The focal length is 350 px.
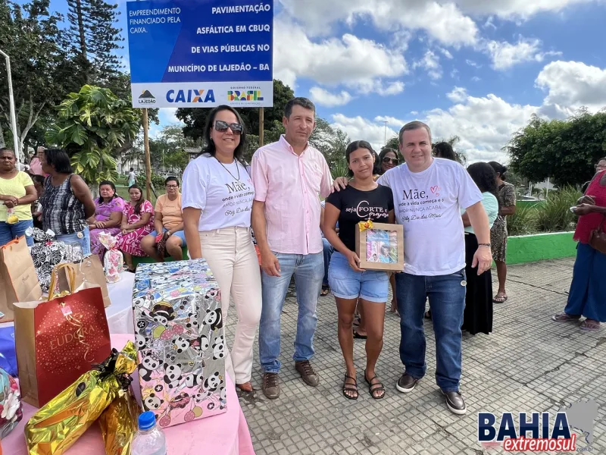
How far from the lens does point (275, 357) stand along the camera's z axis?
2.72 meters

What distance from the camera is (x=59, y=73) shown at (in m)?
25.0

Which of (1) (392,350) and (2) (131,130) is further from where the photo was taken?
(2) (131,130)

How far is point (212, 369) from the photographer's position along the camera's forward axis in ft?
4.14

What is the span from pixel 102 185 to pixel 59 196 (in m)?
2.14

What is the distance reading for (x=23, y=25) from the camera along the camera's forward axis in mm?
20219

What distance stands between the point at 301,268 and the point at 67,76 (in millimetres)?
31089

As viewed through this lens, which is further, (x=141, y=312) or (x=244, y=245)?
(x=244, y=245)

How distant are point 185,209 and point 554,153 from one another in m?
27.1

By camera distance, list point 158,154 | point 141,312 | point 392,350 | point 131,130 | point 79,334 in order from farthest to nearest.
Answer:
point 158,154 → point 131,130 → point 392,350 → point 79,334 → point 141,312

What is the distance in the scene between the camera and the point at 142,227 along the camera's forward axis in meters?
5.57

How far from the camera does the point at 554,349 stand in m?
3.46

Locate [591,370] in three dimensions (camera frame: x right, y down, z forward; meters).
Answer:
(2.54, 1.25, 3.08)

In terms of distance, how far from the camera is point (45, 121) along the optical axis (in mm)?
30406

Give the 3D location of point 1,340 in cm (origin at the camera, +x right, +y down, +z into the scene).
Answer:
(-140, 52, 164)

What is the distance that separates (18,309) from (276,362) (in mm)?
1857

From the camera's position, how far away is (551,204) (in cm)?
825

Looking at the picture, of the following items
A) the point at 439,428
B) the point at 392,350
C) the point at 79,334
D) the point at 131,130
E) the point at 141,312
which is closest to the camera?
the point at 141,312

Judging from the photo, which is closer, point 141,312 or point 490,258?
point 141,312

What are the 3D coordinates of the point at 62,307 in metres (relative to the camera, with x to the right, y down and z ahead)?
(-0.88, 0.29, 1.28)

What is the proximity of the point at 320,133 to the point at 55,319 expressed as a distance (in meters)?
27.9

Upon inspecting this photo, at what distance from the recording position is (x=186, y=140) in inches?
1423

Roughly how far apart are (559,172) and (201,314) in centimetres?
2785
